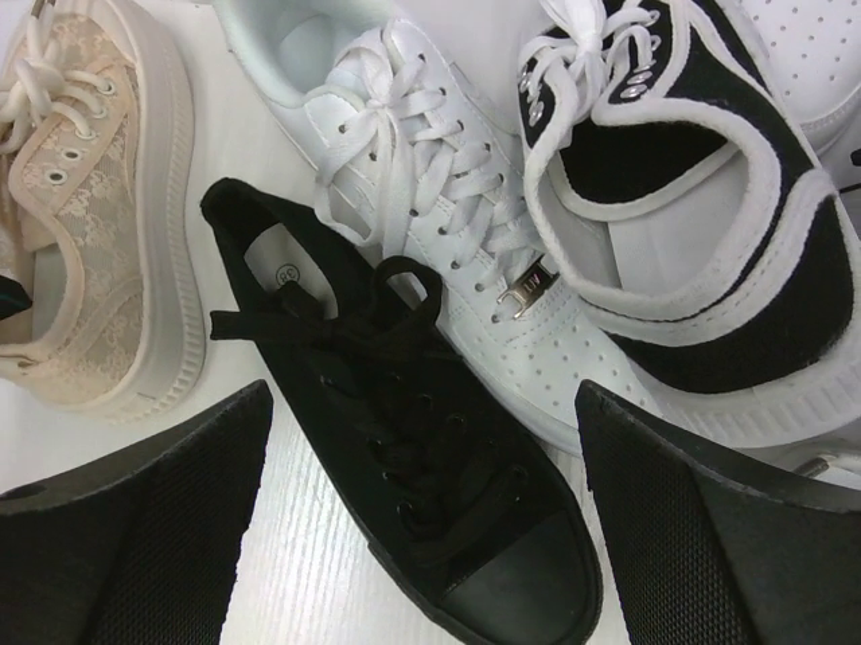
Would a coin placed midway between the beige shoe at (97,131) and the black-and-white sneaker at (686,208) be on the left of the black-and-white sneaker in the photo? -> Yes.
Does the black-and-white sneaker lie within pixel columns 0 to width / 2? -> No.
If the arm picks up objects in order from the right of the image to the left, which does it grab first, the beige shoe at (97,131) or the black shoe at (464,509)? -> The black shoe.
